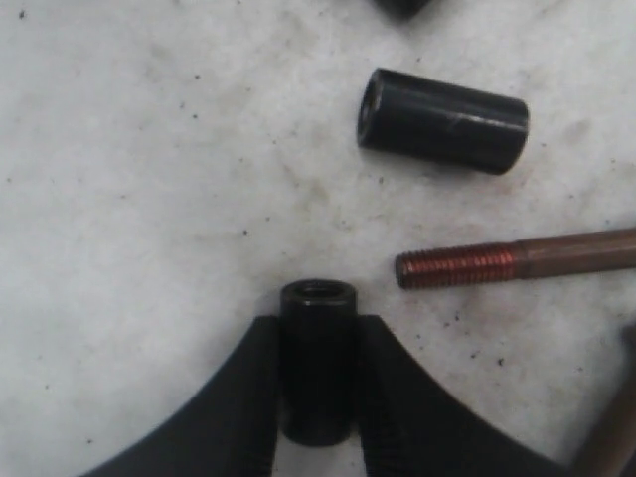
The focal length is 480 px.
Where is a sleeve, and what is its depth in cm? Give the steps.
Pixel: (315, 338)
Endpoints: (318, 279), (318, 446)
Apparent size = 446 − 279 = 167 px
Actual size ≈ 3.7 cm
Distance from the camera = focal length × actual size ÷ apparent size = 480 × 3.7 ÷ 167 = 10.6 cm
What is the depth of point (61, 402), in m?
0.119
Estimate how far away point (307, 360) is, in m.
0.107
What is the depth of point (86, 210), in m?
0.113
